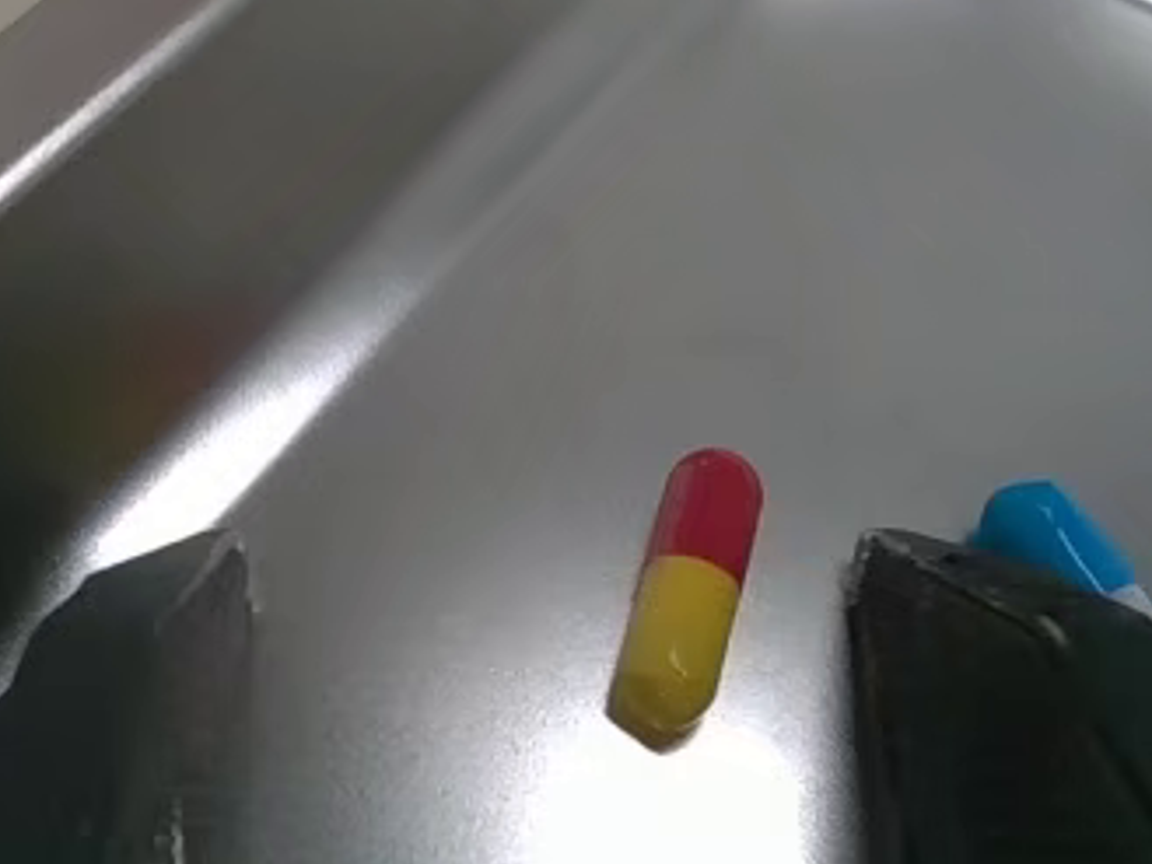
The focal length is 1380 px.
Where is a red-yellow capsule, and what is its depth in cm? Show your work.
Pixel: (709, 505)
Opposite edges: (649, 744), (724, 453)
Size in pixels = √((724 - 649)² + (744 - 453)²) = 301 px
Physical size ≈ 2.3 cm
Depth = focal length · physical size / size in pixels = 1380 · 2.3 / 301 = 10.5 cm
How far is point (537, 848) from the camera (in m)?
0.097
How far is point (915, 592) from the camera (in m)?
0.095
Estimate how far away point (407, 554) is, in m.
0.110
